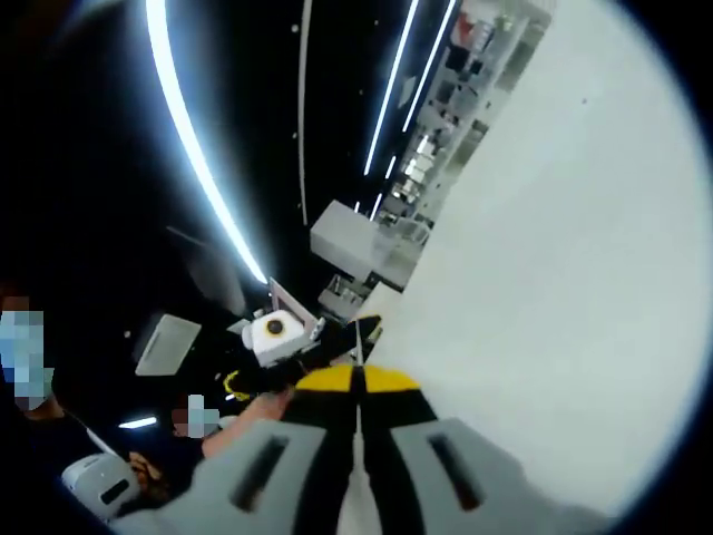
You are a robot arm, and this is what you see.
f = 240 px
Camera distance of pixel 349,195?
5.61 m.

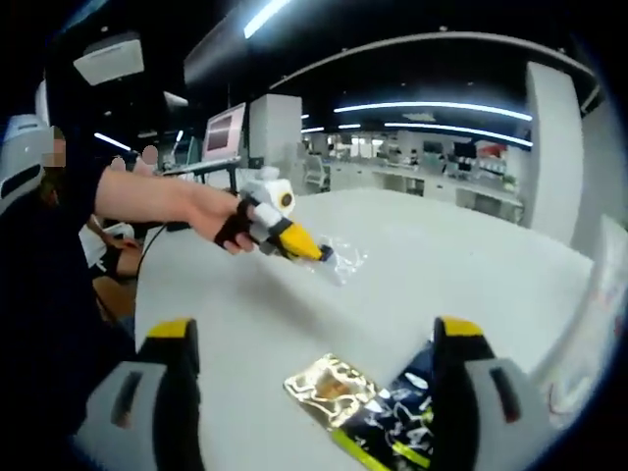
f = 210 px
Camera distance of pixel 218,264?
0.35 m.

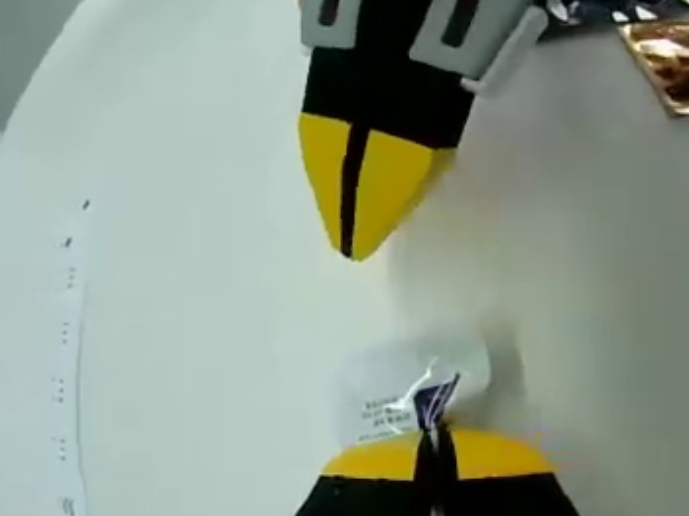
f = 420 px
Camera distance of pixel 292,258?
0.19 m.

